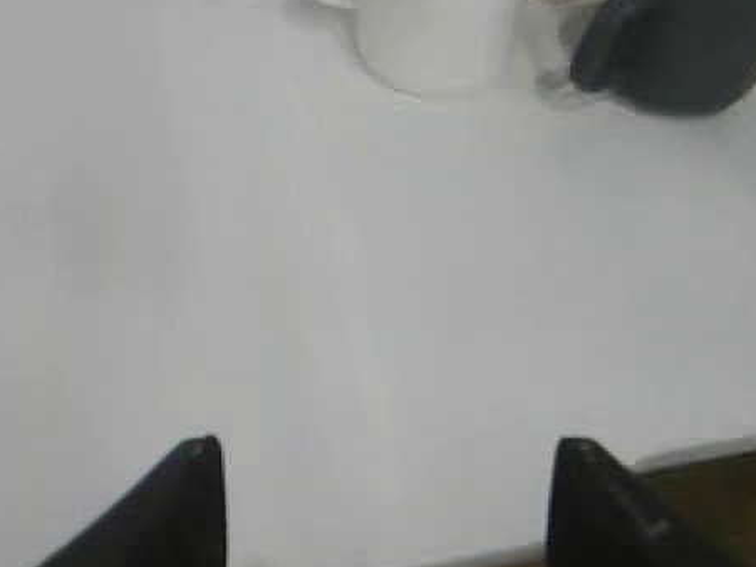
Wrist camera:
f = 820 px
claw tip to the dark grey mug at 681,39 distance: 36.3 cm
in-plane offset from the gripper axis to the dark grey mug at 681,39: right 15.2 cm, up 3.4 cm
